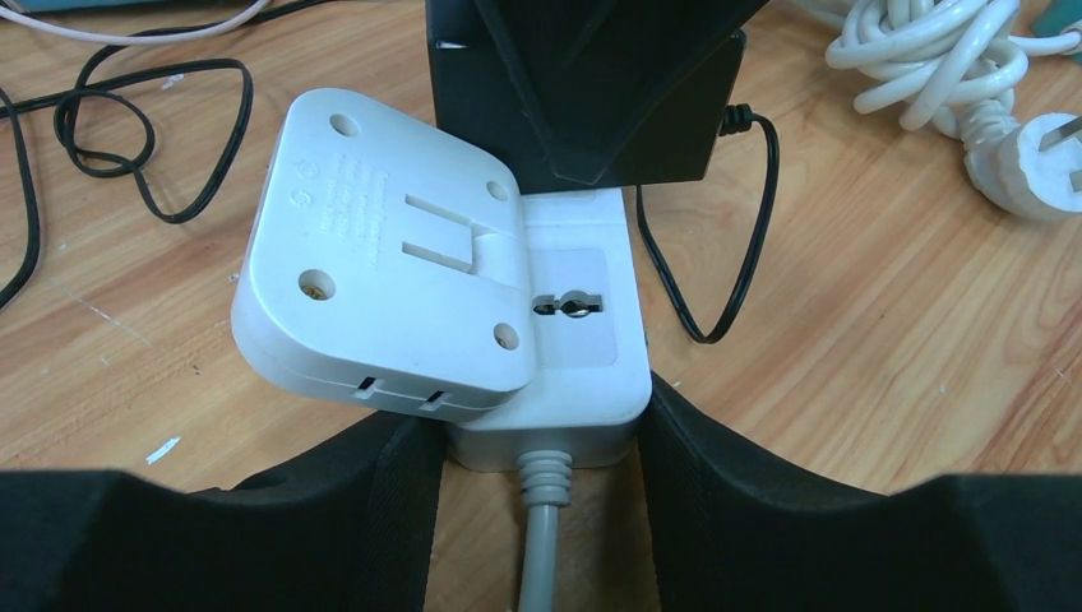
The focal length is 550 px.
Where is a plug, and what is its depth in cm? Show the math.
Position in the image: (1023, 158)
Endpoints: (1021, 125), (1021, 216)
Apparent span = 216 - 125 = 91 px
Physical span: about 3.0 cm
Distance from the camera = focal length * physical span / apparent span = 550 * 3.0 / 91 = 18.1 cm
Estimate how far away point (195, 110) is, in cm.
20.6
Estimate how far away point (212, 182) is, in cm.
16.5
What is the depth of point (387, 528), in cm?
8.9
